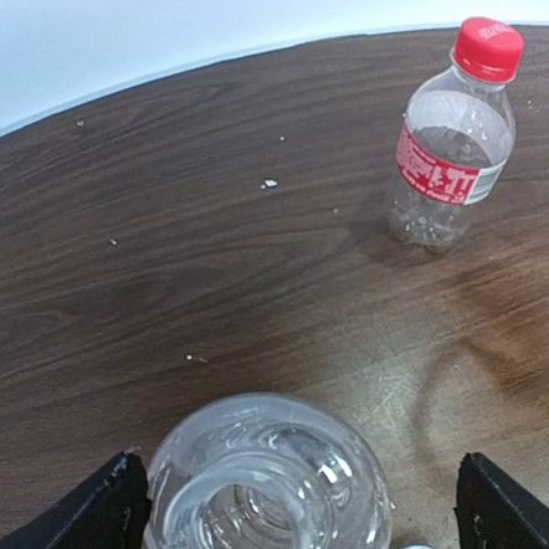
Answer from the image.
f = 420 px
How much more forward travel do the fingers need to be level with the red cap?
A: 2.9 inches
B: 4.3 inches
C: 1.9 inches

B

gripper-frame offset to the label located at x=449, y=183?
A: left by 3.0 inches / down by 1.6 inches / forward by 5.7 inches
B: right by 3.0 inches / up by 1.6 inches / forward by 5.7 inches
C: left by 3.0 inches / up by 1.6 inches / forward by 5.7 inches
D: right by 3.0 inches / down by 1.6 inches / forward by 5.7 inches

B

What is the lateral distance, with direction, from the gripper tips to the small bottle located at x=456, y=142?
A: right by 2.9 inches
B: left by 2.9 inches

A

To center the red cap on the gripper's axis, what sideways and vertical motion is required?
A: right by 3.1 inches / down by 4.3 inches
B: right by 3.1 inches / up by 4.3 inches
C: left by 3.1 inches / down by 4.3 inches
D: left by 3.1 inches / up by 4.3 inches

B

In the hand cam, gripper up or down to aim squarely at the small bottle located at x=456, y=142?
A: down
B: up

B

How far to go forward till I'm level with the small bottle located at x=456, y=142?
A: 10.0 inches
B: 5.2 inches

B

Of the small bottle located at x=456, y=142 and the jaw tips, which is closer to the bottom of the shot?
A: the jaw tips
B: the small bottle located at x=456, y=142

A

